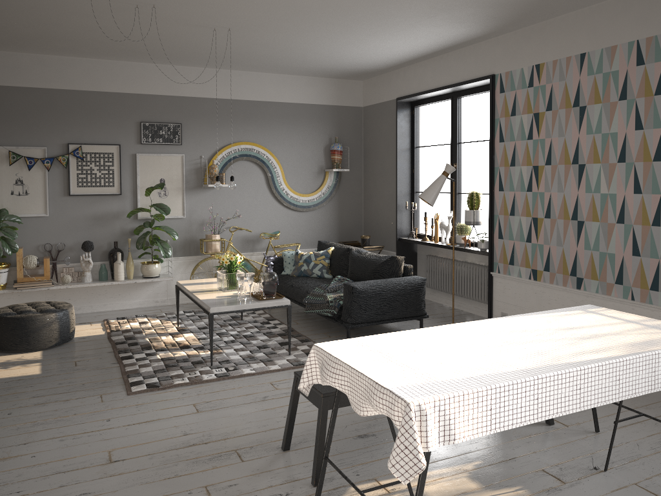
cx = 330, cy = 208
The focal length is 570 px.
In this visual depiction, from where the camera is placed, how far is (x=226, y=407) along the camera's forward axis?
3.92 m

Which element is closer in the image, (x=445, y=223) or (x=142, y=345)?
(x=142, y=345)

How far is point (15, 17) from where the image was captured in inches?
198

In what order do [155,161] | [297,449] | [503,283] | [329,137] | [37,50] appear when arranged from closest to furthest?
[297,449]
[503,283]
[37,50]
[155,161]
[329,137]

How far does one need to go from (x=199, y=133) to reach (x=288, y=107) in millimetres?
1286

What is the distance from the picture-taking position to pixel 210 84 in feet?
24.1

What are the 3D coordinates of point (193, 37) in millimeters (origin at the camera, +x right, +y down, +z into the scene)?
(-1385, -1727, 5766)

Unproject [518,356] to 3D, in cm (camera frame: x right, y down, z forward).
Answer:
(81, 64, 247)

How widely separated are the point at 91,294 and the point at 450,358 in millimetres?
5531

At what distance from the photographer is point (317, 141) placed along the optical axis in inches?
316

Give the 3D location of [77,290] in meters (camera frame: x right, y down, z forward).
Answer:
(-2.99, 0.96, 6.75)

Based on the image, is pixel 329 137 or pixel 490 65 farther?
pixel 329 137

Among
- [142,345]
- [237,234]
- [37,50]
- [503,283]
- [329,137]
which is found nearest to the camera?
[142,345]

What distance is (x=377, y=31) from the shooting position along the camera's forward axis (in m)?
5.56

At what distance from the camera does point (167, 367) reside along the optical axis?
4697 millimetres

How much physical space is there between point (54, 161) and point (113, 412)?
3770mm

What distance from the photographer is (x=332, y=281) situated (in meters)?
6.01

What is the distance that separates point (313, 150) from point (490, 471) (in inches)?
218

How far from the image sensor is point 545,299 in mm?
5303

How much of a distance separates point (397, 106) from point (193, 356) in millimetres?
4148

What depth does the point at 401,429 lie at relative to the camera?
1.94 meters

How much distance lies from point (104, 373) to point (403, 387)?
3340mm

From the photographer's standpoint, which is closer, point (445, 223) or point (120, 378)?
point (120, 378)
